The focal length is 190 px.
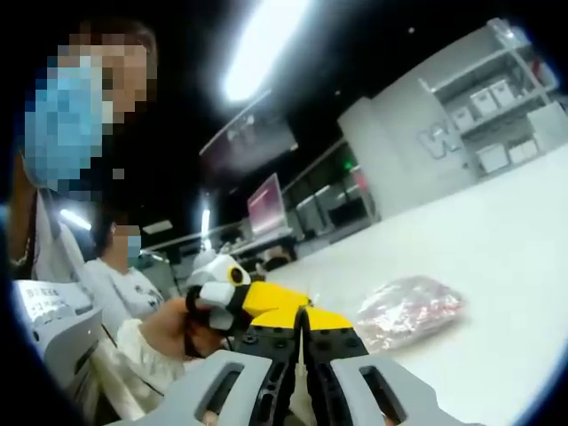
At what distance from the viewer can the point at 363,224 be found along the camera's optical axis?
9.394 feet

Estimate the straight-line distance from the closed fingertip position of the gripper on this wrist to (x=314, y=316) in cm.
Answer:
3.3

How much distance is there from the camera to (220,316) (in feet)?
0.48

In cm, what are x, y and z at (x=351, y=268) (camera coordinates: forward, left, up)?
(37.5, -11.4, -9.8)

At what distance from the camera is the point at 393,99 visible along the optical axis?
2316 mm

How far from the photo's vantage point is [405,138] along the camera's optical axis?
2.41 meters

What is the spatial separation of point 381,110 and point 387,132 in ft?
1.53

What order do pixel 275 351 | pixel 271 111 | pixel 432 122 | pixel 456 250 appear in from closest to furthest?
1. pixel 275 351
2. pixel 456 250
3. pixel 271 111
4. pixel 432 122

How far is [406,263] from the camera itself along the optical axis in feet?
0.87

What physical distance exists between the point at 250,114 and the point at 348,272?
2.697 ft

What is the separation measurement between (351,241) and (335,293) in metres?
0.51

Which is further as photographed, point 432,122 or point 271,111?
point 432,122

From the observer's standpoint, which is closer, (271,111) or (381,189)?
(271,111)

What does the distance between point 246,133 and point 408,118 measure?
106.78 inches

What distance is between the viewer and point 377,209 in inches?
116.80

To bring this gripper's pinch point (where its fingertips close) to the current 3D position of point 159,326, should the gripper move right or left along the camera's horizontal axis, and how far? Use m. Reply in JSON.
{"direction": "left", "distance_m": 0.168}

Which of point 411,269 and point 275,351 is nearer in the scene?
point 275,351

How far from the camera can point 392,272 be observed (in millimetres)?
260

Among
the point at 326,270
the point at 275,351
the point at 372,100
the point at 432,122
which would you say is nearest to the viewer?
the point at 275,351

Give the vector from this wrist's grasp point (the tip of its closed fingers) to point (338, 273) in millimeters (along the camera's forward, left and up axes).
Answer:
(252, -75, -54)

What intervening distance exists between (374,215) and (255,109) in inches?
107.78

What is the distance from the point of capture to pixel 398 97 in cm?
223.8

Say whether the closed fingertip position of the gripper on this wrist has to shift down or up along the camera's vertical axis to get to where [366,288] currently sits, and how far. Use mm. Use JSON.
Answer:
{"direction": "down", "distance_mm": 40}

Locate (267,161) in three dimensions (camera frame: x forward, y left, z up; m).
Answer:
(0.778, 0.128, 0.261)

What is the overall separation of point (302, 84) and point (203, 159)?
195.4 cm

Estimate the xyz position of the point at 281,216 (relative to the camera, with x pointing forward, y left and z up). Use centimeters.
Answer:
(76.3, 6.3, 1.8)

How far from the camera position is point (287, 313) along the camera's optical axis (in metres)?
0.10
